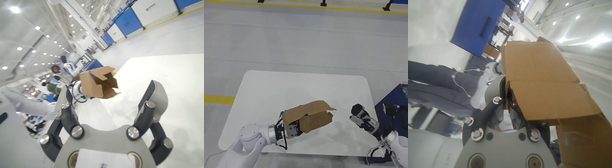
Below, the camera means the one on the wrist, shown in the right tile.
pixel 527,10/pixel 542,80 farther from lens ... pixel 527,10
depth reading for the carton at 544,89 (feet) ... 0.3
Euclidean the carton at 544,89–pixel 456,47 (feet) ... 9.1
pixel 580,61 z distance from camera (feet) ... 12.9
estimated depth of pixel 587,50 (feet) ... 11.6
farther target (pixel 535,13, pixel 456,47) ... pixel 535,13
